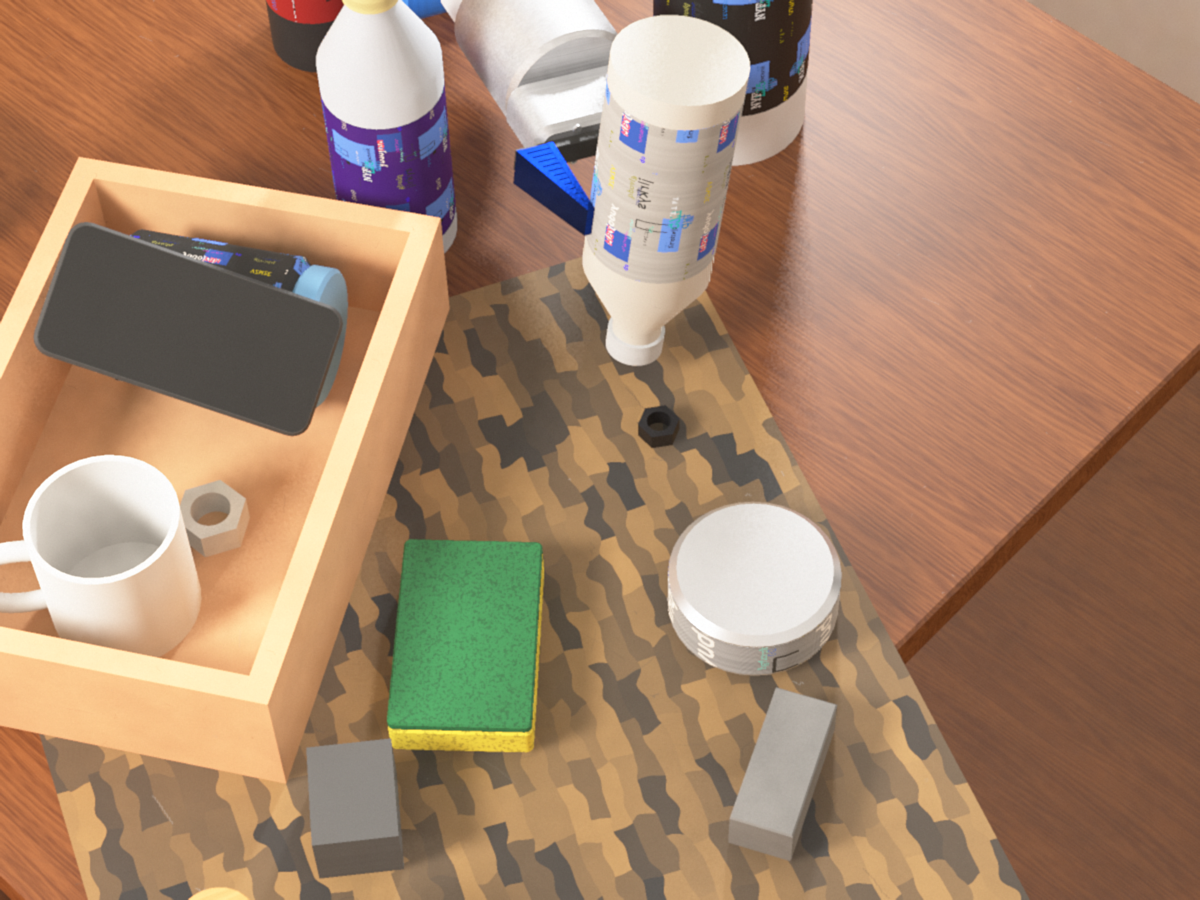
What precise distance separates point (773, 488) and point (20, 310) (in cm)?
39.6

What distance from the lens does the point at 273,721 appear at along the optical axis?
118.9 centimetres

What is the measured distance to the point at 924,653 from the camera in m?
2.188

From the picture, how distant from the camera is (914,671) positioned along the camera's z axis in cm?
217.7

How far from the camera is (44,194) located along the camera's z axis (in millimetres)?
1458

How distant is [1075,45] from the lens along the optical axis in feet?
4.968

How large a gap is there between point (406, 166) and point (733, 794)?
1.237 feet

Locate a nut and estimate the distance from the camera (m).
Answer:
(214, 502), 1.317 m

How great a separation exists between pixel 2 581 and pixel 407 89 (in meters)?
0.323

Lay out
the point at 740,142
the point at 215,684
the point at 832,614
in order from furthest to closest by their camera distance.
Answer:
the point at 740,142 → the point at 832,614 → the point at 215,684

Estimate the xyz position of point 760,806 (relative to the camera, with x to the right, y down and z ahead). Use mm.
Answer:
(75, 166, 1194)

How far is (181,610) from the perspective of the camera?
1.263 meters

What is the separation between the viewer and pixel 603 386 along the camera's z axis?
1.371m

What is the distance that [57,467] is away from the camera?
1342 mm

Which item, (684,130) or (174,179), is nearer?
(684,130)

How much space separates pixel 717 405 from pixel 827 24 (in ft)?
0.958

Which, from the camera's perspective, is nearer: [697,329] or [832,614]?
[832,614]

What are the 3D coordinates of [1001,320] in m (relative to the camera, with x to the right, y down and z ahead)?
(0.218, -0.070, 1.394)
